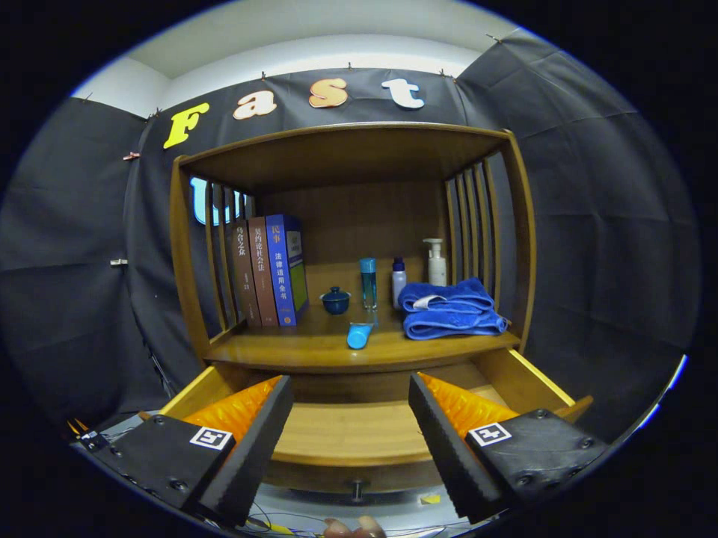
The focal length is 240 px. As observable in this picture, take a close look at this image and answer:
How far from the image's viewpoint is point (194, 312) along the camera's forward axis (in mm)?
331

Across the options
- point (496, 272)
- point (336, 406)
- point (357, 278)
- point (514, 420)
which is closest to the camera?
point (514, 420)

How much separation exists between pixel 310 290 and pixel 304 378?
0.293 metres

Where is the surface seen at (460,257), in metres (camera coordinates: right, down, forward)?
(0.274, -0.038, 0.622)

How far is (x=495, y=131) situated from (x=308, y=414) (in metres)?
0.638

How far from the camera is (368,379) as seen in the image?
0.448 meters

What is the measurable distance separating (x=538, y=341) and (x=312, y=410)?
3.036 ft

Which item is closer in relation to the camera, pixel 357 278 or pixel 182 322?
pixel 357 278

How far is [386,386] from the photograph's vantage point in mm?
421

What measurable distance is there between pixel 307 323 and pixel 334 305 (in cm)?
7.9

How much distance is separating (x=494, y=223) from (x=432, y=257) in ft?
0.690

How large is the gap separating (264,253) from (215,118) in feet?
3.974

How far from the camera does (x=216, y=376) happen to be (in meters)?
0.324

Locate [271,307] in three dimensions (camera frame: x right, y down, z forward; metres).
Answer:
(-0.190, 0.096, 0.507)

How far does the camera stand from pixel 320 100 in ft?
3.335

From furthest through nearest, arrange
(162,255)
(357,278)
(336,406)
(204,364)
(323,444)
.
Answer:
(162,255), (357,278), (336,406), (204,364), (323,444)

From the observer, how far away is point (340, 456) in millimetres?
242

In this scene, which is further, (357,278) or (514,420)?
(357,278)

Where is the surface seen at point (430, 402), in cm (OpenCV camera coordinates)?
(3.5, 7.3, 9.8)

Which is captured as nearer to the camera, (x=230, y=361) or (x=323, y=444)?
(x=323, y=444)

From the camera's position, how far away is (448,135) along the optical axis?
1.048ft

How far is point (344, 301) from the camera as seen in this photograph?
0.555m

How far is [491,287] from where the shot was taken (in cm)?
46.2
